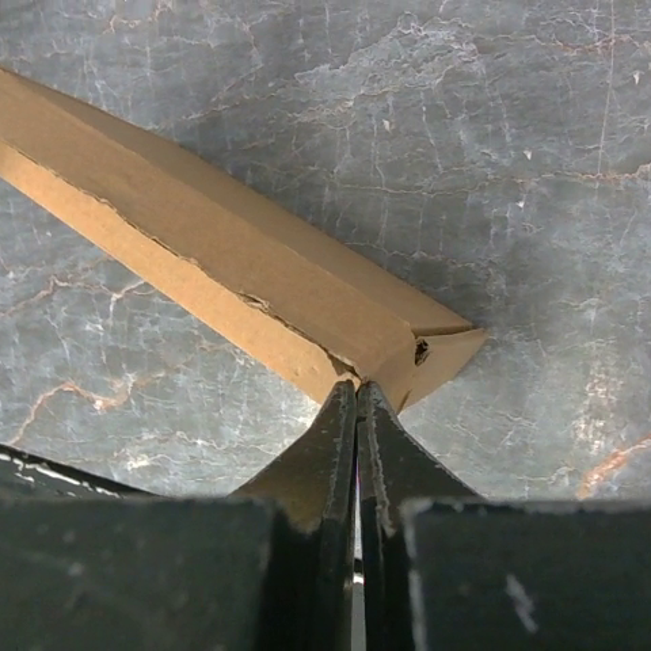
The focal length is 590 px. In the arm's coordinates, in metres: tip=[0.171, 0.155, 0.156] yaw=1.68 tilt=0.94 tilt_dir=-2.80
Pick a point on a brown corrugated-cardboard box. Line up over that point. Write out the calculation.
Brown corrugated-cardboard box: at (328, 319)
Where the gripper would land: (451, 364)
Gap right in the image ≈ -0.011 m
Gap up in the image ≈ 0.019 m
Image right, in the arm's axes = (cos(yaw), sin(yaw)) = (cos(1.68), sin(1.68)) = (-0.109, 0.994)
Image up, in the arm's axes = (-sin(yaw), cos(yaw)) = (-0.994, -0.109)
Move = gap right × image right + gap up × image up = -0.011 × (-0.109, 0.994) + 0.019 × (-0.994, -0.109) = (-0.018, -0.013) m
Goal = tip + move = (0.171, 0.155) + (-0.018, -0.013) = (0.153, 0.142) m
Distance to move = √((-0.018)² + (-0.013)²) = 0.022 m
Lined up already (within 0.02 m)? 0.022 ≥ 0.02, so no
